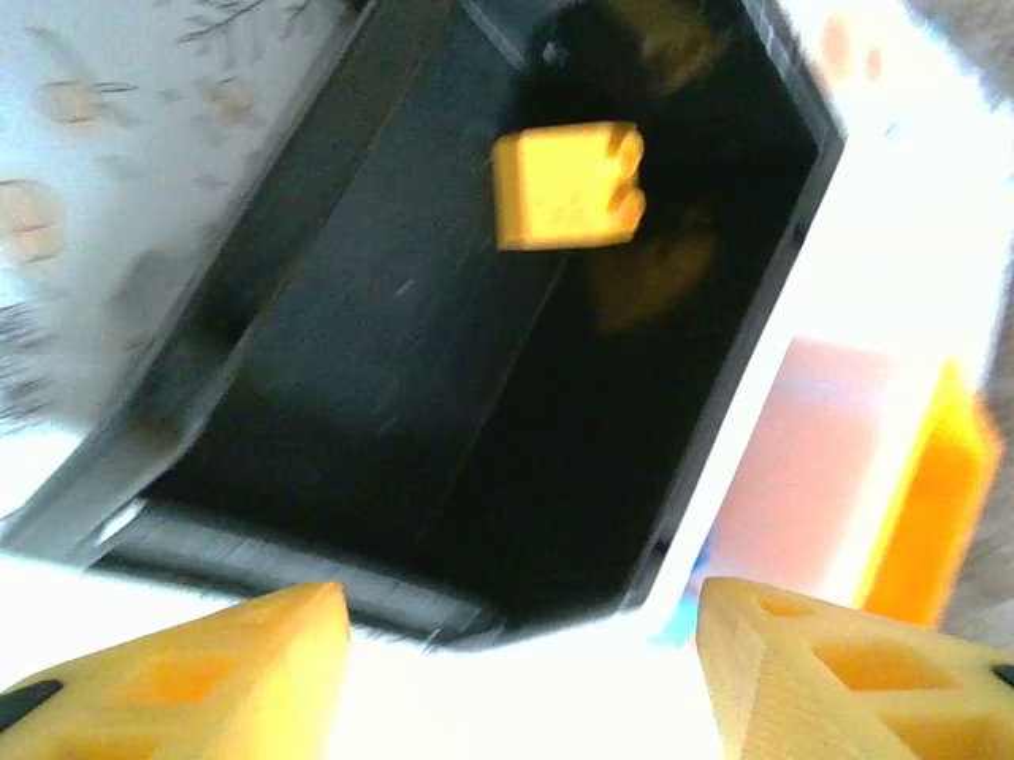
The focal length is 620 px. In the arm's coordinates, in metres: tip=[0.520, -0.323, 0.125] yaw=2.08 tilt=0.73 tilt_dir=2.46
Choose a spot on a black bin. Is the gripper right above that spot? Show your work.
Black bin: pixel (366, 364)
Going straight down, the gripper lands at: (291, 455)
Offset right in the image: about 0.023 m
Offset up in the image: about 0.023 m
Image right, in the arm's axes = (cos(yaw), sin(yaw)) = (cos(2.08), sin(2.08)) = (-0.487, 0.873)
Image up, in the arm's axes = (-sin(yaw), cos(yaw)) = (-0.873, -0.487)
Move = offset right * image right + offset up * image up = 0.023 * (-0.487, 0.873) + 0.023 * (-0.873, -0.487) = (-0.031, 0.009) m
Target = tip + move = (0.520, -0.323) + (-0.031, 0.009) = (0.489, -0.314) m
Distance to move = sqrt((-0.031)^2 + 0.009^2) = 0.032 m
Lined up (within 0.02 m)? 0.032 >= 0.02, so no
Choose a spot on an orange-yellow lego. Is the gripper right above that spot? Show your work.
Orange-yellow lego: pixel (569, 189)
Going straight down, the gripper lands at: (291, 455)
Offset right in the image: about 0.076 m
Offset up in the image: about 0.071 m
Image right, in the arm's axes = (cos(yaw), sin(yaw)) = (cos(2.08), sin(2.08)) = (-0.487, 0.873)
Image up, in the arm's axes = (-sin(yaw), cos(yaw)) = (-0.873, -0.487)
Move = offset right * image right + offset up * image up = 0.076 * (-0.487, 0.873) + 0.071 * (-0.873, -0.487) = (-0.099, 0.032) m
Target = tip + move = (0.520, -0.323) + (-0.099, 0.032) = (0.421, -0.291) m
Distance to move = sqrt((-0.099)^2 + 0.032^2) = 0.104 m
Lined up (within 0.02 m)? 0.104 >= 0.02, so no
